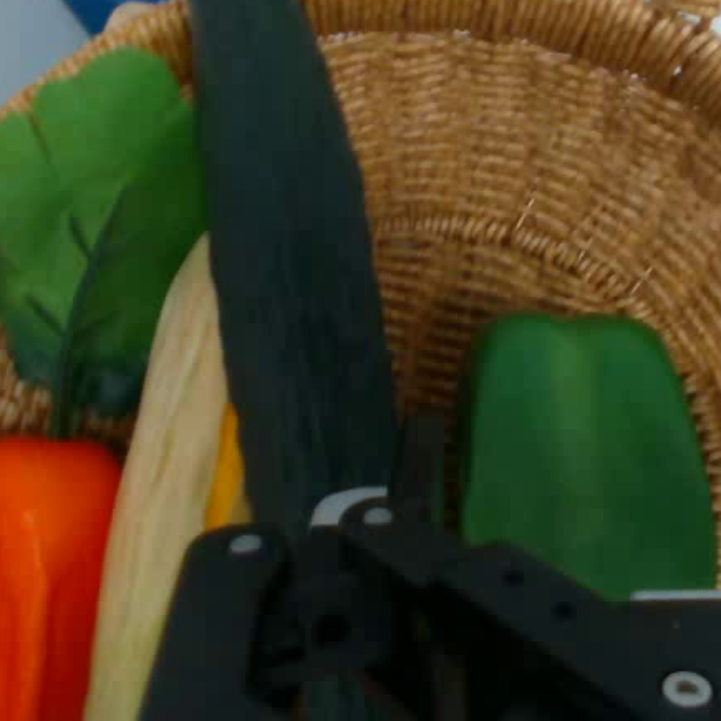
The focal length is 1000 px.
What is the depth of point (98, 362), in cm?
25.5
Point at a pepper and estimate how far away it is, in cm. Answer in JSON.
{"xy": [585, 453], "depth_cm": 22.1}
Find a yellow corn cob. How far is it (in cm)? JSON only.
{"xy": [156, 488], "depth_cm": 23.1}
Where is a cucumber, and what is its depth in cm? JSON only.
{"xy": [280, 257], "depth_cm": 21.6}
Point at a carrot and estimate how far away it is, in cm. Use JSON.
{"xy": [32, 574], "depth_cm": 23.3}
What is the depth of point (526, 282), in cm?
29.9
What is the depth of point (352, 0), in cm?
24.4
